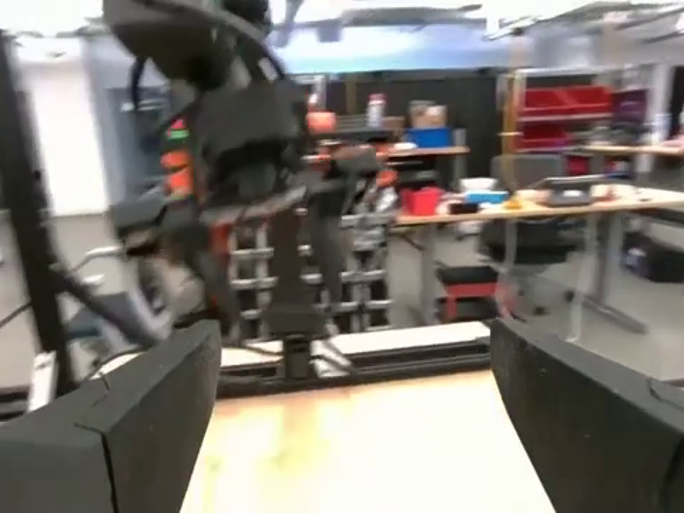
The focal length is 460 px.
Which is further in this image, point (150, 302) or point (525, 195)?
point (525, 195)

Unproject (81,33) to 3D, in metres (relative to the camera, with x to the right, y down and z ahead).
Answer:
(-2.968, -2.545, 5.023)

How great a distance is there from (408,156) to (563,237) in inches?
76.31

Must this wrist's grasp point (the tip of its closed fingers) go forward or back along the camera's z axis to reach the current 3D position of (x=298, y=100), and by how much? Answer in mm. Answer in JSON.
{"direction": "forward", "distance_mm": 159}

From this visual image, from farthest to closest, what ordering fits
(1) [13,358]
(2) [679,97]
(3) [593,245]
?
(2) [679,97], (3) [593,245], (1) [13,358]

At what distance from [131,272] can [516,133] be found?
3.994 m

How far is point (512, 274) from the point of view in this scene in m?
2.909

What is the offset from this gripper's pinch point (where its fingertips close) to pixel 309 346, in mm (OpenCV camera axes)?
(-56, 128, 639)

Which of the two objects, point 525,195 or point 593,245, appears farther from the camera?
point 593,245

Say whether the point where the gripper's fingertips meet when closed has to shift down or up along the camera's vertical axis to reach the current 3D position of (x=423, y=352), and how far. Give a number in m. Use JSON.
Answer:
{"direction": "down", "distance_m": 0.146}

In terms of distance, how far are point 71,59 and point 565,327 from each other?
18.158 feet

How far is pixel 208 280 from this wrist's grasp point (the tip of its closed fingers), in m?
0.191

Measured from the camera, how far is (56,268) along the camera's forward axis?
2.005ft

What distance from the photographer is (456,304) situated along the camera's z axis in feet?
9.476

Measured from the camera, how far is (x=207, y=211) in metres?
0.292

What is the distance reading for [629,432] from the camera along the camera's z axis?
0.222 ft

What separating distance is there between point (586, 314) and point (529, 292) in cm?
43.1

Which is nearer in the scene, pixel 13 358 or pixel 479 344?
pixel 479 344

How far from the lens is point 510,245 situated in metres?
2.842

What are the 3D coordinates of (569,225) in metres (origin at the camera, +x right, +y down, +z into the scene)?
(1.482, -0.201, 3.122)

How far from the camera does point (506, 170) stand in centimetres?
293.3

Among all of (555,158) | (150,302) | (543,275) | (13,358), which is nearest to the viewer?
(150,302)

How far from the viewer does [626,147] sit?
3.668 meters

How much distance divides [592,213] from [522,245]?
1.531 feet

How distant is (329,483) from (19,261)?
0.500 m

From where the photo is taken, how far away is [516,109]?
15.016ft

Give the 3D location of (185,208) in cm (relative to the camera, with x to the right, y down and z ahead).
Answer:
(-9.7, -3.0, 27.9)
